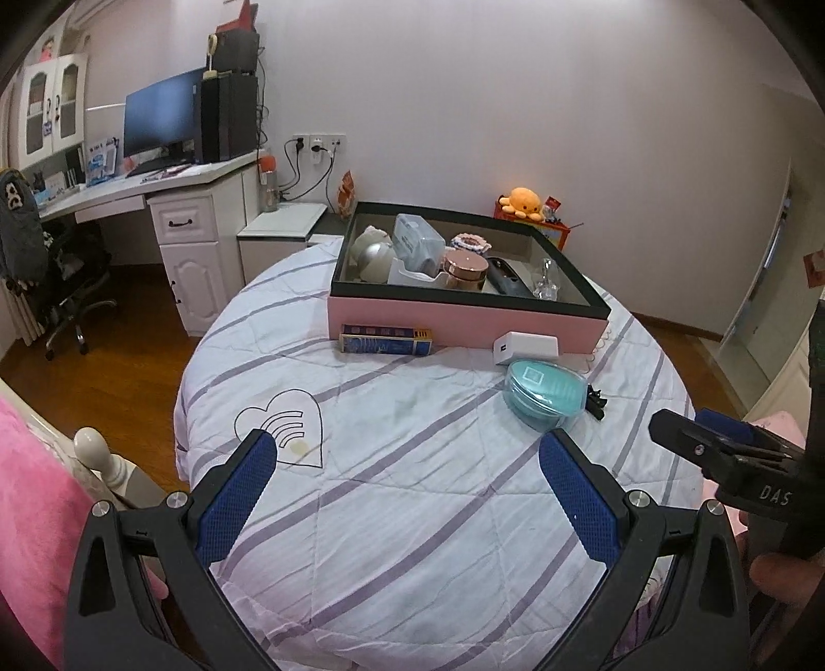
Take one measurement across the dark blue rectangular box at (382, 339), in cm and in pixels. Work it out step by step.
Real span: about 8.0 cm
Edges: (339, 338), (432, 342)
Apparent span = sqrt((432 - 339)^2 + (342 - 338)^2) = 93 px
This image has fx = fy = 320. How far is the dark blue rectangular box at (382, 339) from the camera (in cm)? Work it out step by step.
Distance from the camera = focal length * real span / apparent span = 320 * 8.0 / 93 = 27.5 cm
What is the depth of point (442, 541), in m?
0.157
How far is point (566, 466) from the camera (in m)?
0.086
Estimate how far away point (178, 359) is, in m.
1.130
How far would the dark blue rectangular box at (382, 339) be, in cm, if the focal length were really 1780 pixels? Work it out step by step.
Distance from the camera = focal length * real span / apparent span = 1780 * 8.0 / 93 = 153.1 cm
